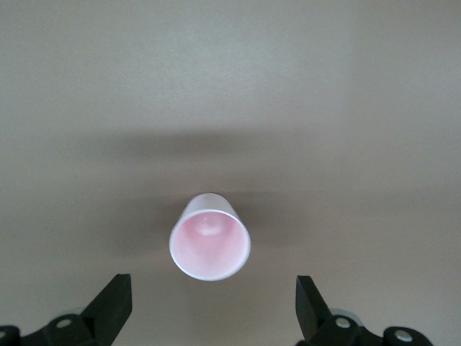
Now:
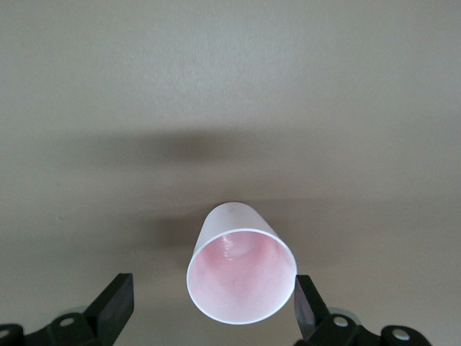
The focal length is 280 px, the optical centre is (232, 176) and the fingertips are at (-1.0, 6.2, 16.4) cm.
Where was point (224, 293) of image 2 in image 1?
[199, 260]
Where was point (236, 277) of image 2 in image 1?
[210, 250]
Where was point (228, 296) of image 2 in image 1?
[202, 262]
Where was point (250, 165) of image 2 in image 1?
[225, 163]
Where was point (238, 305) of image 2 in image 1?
[209, 268]
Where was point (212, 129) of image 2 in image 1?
[197, 130]
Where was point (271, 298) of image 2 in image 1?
[233, 263]
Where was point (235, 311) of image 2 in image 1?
[207, 271]
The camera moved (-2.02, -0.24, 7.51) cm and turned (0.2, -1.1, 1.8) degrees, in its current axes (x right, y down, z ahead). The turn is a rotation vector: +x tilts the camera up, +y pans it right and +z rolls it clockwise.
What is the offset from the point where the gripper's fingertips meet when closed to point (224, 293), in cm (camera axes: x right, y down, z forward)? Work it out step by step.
In image 1: (199, 260)
Lens distortion: small
Without the rotation = (199, 260) rotated by (-0.2, 1.1, -1.8) degrees = (207, 262)
Shift in y = 262 - 293 = -31 px
Pixels from centre = 262 - 176 = 86 px
Depth = (focal length * move down - pixels from centre * move ahead) / shift = (280 * (-0.24) - 86 * 7.51) / (-31) = (-67.2 - 645.86) / (-31) = -713.06 / (-31) = 23.0 cm
Right of the camera = (x - centre x) * depth / focal length = (224 - 232) * 23.0 / 280 = -0.7 cm
Down from the camera = (y - centre y) * depth / focal length = (293 - 176) * 23.0 / 280 = 9.6 cm
Offset = (right, down, depth) - fingertips = (-0.7, 9.6, 23.0) - (-1.0, 6.2, 16.4) = (0.3, 3.4, 6.6) cm
If I closed now, would that point be between the fingertips? no
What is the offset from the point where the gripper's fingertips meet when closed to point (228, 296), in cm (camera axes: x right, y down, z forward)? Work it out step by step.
In image 1: (202, 262)
Lens distortion: small
Without the rotation = (202, 262) rotated by (-0.2, 1.1, -1.8) degrees = (210, 264)
Shift in y = 264 - 296 = -32 px
Pixels from centre = 264 - 176 = 88 px
Depth = (focal length * move down - pixels from centre * move ahead) / shift = (280 * (-0.24) - 88 * 7.51) / (-32) = (-67.2 - 660.88) / (-32) = -728.08 / (-32) = 22.8 cm
Right of the camera = (x - centre x) * depth / focal length = (228 - 232) * 22.8 / 280 = -0.3 cm
Down from the camera = (y - centre y) * depth / focal length = (296 - 176) * 22.8 / 280 = 9.8 cm
Offset = (right, down, depth) - fingertips = (-0.3, 9.8, 22.8) - (-1.0, 6.2, 16.4) = (0.7, 3.6, 6.4) cm
If I closed now, would that point be between the fingertips? no
